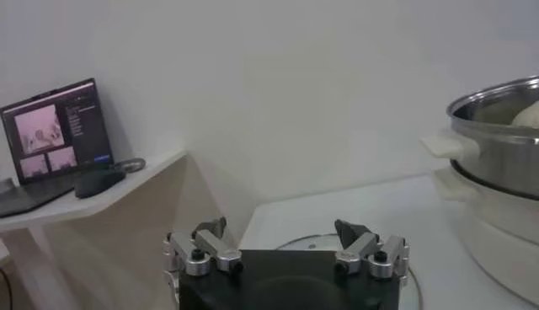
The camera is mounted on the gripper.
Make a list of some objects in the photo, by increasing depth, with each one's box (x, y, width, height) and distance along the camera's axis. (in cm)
1. silver steamer pot: [422, 76, 117, 124]; 29.5 cm
2. white electric cooker: [433, 167, 106, 138]; 31.6 cm
3. black computer mouse: [75, 169, 50, 29]; 54.0 cm
4. black laptop: [0, 79, 114, 138]; 81.2 cm

